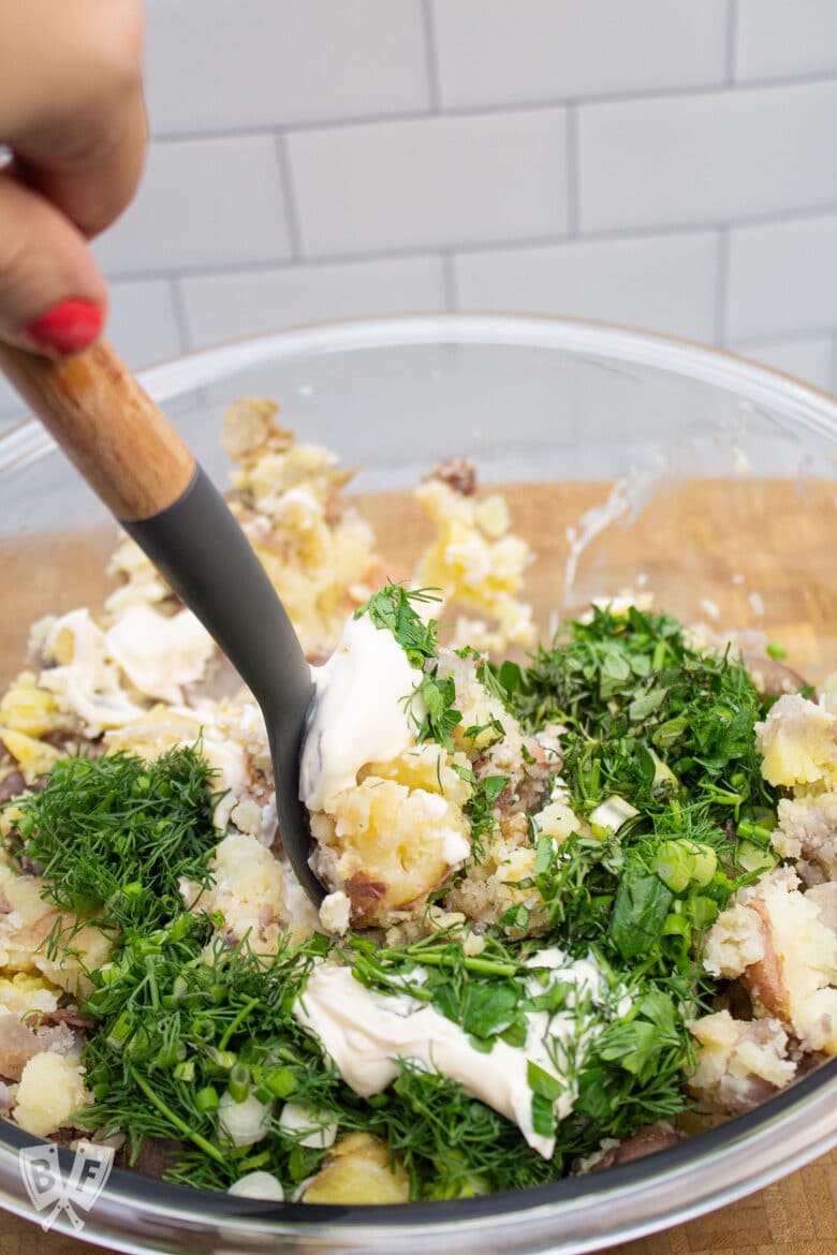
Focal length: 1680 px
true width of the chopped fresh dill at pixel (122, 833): 5.8 cm
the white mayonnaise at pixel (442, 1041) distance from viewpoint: 47.2 cm
